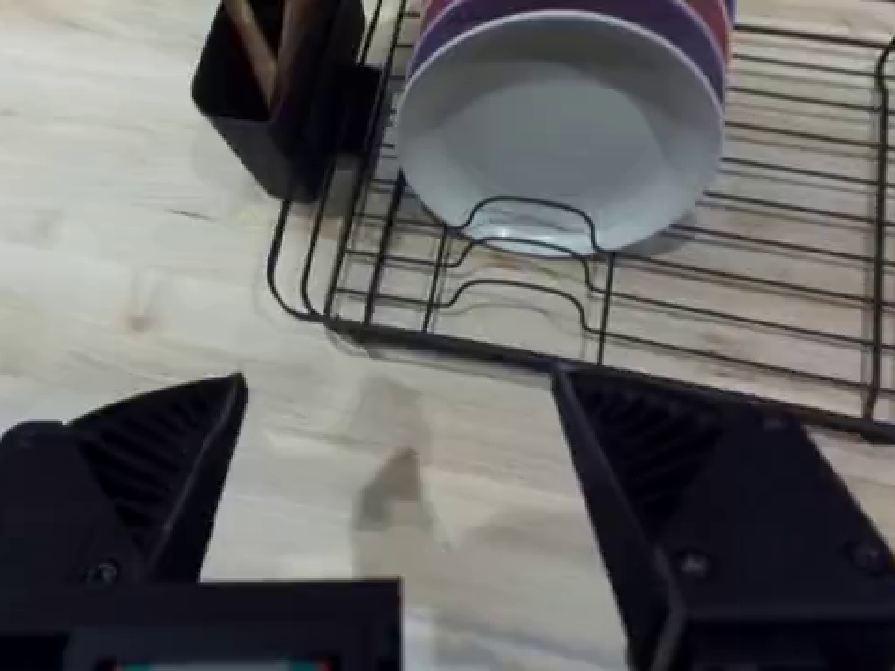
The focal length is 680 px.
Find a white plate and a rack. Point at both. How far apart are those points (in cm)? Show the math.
White plate: at (562, 110), depth: about 36.9 cm
Rack: at (769, 308), depth: about 42.9 cm
Offset in the image plane: about 17.9 cm
Depth offset = 42.9 - 36.9 = 6.0 cm
Straight-line distance = sqrt(offset in the image plane^2 + depth offset^2) = sqrt(17.9^2 + 6.0^2) = 18.9 cm
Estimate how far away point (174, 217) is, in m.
0.481
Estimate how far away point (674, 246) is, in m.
0.445
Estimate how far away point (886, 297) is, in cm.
42.4
